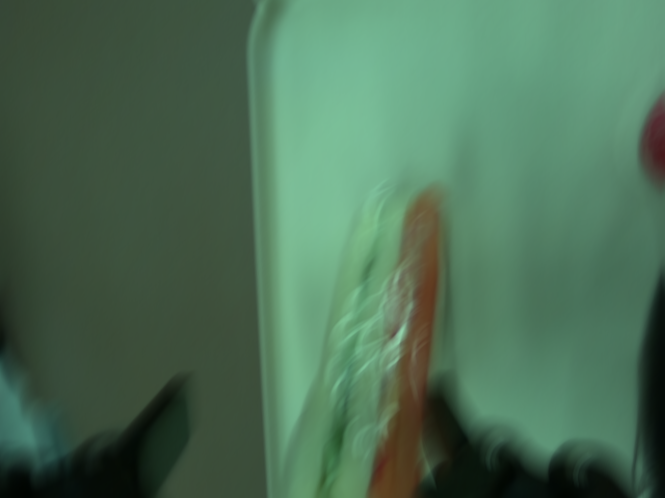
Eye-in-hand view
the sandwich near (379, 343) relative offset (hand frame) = 2.7cm to the right, then 1.2cm up, then 1.4cm forward
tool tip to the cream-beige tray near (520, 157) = 14.6cm
